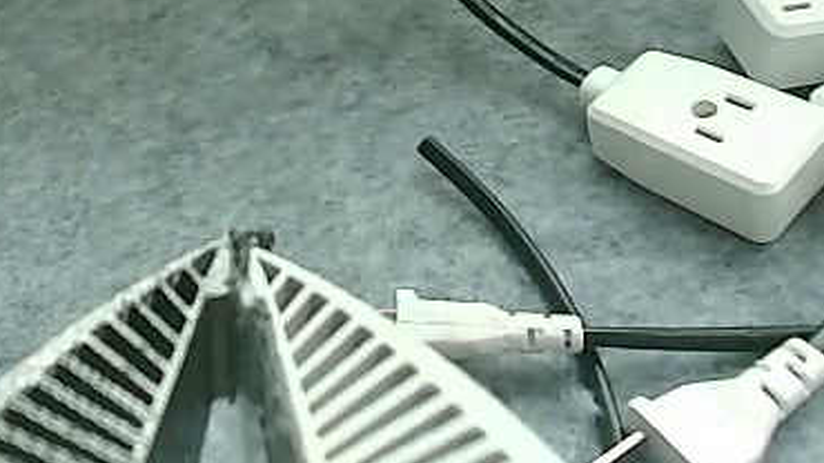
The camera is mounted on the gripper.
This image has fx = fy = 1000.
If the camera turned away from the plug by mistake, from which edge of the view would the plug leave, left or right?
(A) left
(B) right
(B) right
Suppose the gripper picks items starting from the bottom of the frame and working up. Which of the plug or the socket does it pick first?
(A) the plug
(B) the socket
(A) the plug
